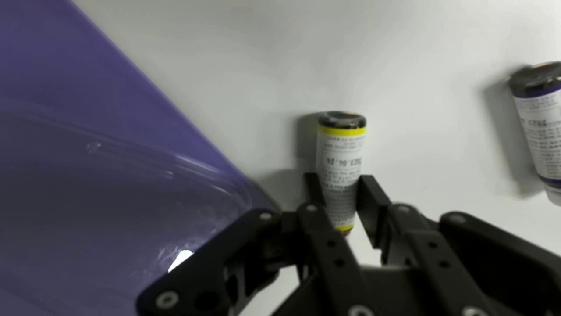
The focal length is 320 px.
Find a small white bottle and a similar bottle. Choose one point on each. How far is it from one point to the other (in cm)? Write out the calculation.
Small white bottle: pixel (340, 154), depth ≈ 15.5 cm
Similar bottle: pixel (543, 131), depth ≈ 15.7 cm
Difference in the image plane ≈ 10.0 cm
Depth difference = 15.7 - 15.5 = 0.2 cm
Straight-line distance = sqrt(difference in the image plane^2 + depth difference^2) = sqrt(10.0^2 + 0.2^2) = 10.0 cm
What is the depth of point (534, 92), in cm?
15.1
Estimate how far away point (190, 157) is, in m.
0.176
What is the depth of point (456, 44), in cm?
15.8
